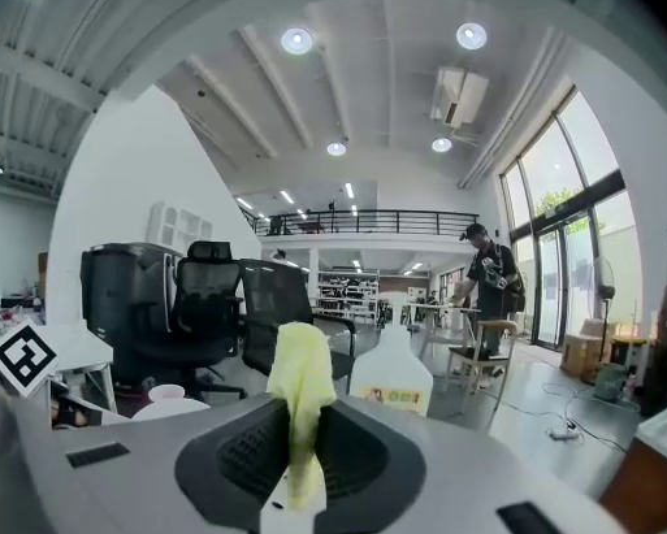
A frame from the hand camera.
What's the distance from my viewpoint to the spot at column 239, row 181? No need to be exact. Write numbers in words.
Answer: Six hundred fifty-three centimetres.
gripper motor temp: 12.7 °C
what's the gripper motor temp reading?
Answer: 12.7 °C
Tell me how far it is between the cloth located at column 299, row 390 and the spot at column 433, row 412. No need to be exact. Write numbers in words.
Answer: One hundred fifty-nine centimetres.
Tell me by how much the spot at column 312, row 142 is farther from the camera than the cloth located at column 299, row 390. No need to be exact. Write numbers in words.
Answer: Six hundred eleven centimetres.
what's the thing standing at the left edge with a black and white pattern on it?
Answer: It's a square marker, like a fiducial tag, tilted onto one corner.
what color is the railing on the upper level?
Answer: Black
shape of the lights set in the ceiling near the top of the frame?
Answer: Round
